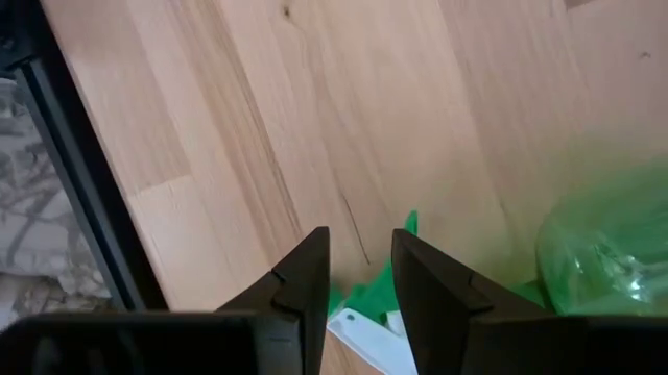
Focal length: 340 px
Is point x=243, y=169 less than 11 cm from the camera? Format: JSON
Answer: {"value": false}
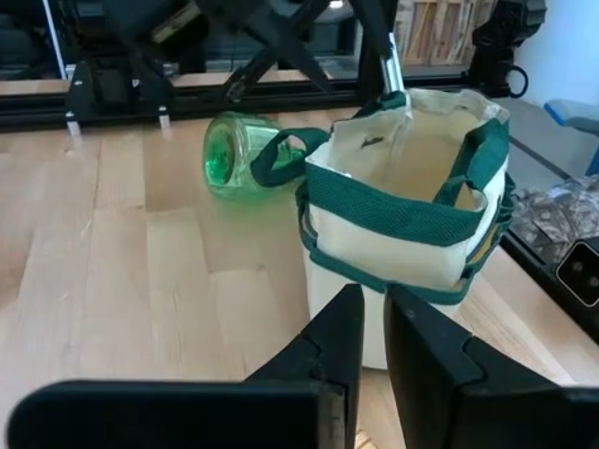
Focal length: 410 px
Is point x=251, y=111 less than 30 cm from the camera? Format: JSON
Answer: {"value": false}
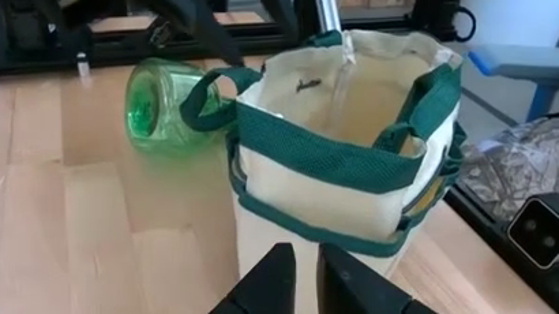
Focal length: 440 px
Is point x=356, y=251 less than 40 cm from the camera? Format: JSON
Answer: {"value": true}
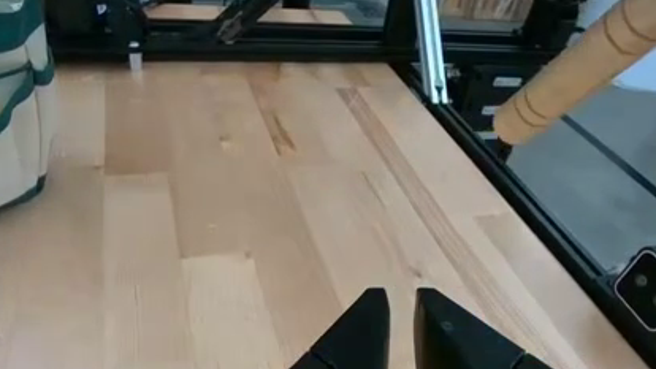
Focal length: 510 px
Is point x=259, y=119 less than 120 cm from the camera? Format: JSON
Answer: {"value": true}
